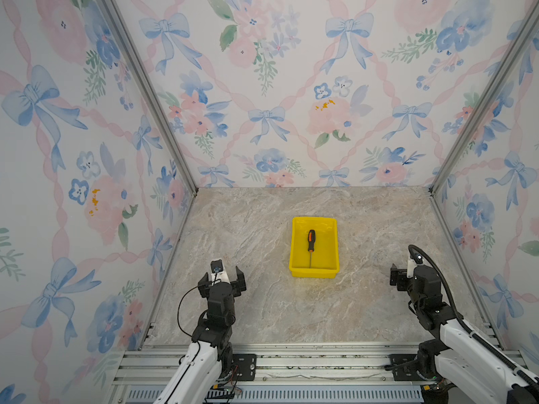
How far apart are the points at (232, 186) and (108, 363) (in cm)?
80.6
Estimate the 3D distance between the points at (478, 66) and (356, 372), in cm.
105.3
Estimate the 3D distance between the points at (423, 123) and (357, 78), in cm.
33.6
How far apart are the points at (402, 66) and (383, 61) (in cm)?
7.0
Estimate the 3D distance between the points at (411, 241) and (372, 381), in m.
0.546
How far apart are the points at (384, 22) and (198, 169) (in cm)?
91.6
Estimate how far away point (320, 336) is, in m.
0.815
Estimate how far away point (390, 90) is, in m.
0.897
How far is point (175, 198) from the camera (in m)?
1.100
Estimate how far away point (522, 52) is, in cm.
76.7
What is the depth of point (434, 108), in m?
0.942
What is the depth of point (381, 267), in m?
0.968
